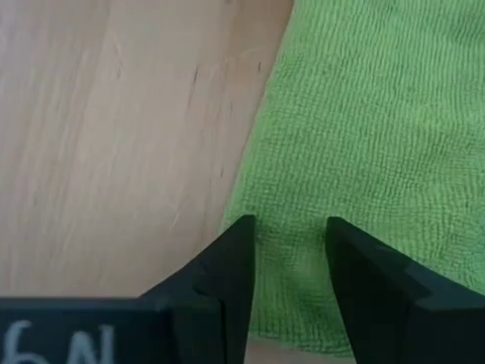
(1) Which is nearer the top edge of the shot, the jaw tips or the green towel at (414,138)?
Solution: the green towel at (414,138)
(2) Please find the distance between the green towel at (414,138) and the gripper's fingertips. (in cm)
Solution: about 6.2cm
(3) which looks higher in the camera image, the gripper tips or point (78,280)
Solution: the gripper tips
